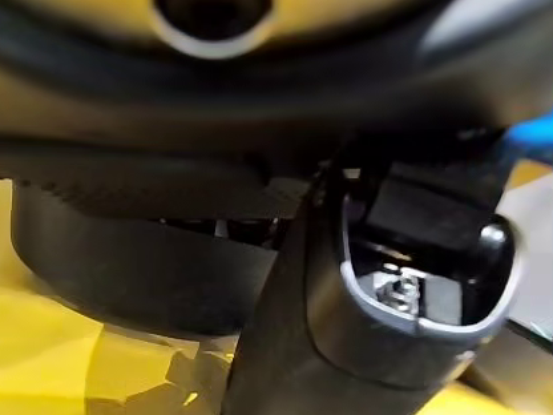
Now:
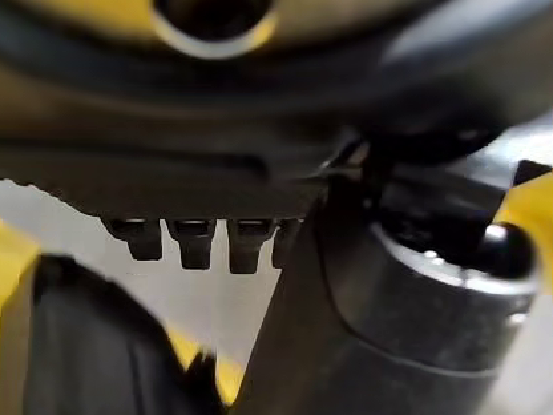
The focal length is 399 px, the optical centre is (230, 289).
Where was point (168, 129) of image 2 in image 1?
on the gripper
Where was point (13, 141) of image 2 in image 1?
on the gripper
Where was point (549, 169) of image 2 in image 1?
on the gripper
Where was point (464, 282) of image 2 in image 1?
moved
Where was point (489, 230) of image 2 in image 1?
on the gripper
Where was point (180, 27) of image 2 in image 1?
on the gripper
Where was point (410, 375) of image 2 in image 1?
on the gripper
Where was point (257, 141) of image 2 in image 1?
on the gripper
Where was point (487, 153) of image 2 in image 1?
moved
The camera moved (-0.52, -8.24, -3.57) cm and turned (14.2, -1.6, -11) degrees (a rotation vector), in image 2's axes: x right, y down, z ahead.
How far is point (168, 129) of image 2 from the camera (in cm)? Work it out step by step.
In image 1: it moves with the camera, so can't triangulate
Depth: about 5.3 cm
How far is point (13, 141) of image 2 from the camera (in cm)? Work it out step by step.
In image 1: it moves with the camera, so can't triangulate
Depth: about 5.7 cm
